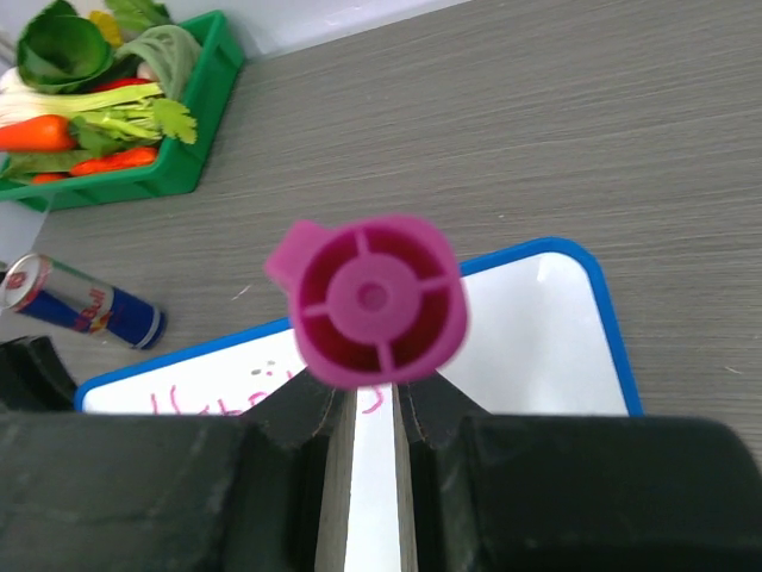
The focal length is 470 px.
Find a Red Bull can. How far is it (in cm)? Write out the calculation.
Location: (41, 288)
Endpoints: (74, 330), (92, 278)
Size in the image = √((92 − 74)² + (330 − 278)²) = 55 px
Real size ≈ 4.8 cm
Distance from the camera = focal length × real size / size in the image = 470 × 4.8 / 55 = 41.0 cm
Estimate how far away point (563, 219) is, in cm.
34.4
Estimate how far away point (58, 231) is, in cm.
64.4
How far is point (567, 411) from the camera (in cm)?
19.7
